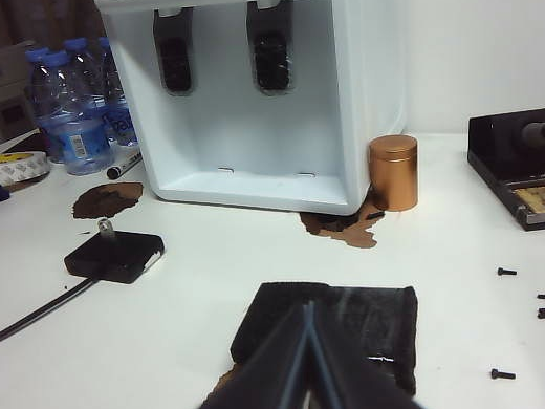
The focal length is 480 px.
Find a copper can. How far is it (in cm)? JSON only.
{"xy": [392, 158], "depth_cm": 45.1}
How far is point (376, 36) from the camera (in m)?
0.48
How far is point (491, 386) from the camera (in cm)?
28.3
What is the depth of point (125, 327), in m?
0.36
